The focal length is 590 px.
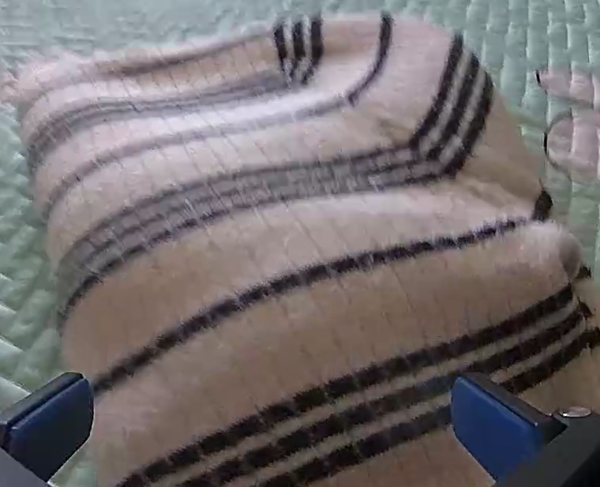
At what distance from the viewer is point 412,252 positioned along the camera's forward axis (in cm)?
19.3

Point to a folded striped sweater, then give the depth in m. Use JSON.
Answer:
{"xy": [267, 231], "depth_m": 0.199}

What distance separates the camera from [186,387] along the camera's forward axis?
0.551 feet

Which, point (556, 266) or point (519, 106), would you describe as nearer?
point (556, 266)

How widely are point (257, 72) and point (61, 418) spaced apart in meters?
0.220

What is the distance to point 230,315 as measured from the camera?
17.8 cm

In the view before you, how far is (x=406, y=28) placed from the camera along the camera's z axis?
0.298 meters

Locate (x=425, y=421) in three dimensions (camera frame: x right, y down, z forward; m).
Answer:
(0.037, 0.053, 0.167)

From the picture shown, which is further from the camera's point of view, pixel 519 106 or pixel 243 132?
pixel 519 106

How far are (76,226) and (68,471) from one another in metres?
0.096

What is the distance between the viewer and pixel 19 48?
1.345ft

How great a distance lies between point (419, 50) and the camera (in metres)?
0.281

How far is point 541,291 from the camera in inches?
7.42

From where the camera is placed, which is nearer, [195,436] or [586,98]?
[195,436]

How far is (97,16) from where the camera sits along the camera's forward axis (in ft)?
1.421

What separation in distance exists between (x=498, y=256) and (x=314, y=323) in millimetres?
68

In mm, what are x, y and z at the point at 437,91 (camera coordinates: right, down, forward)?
(62, -67, 253)

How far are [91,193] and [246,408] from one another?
0.114m
